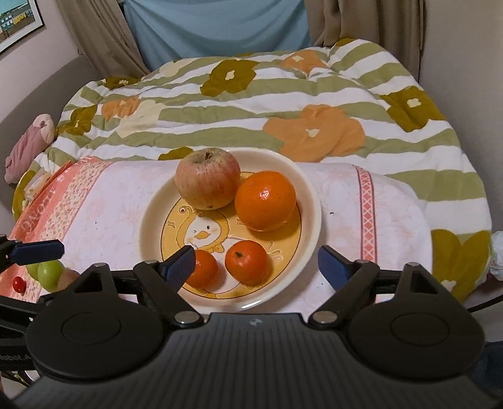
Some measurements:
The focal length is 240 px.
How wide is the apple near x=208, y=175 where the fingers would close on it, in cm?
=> 7.3
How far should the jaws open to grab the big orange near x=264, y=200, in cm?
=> 6.1
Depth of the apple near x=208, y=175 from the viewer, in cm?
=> 23.1
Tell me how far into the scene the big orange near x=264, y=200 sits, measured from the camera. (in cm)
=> 21.4
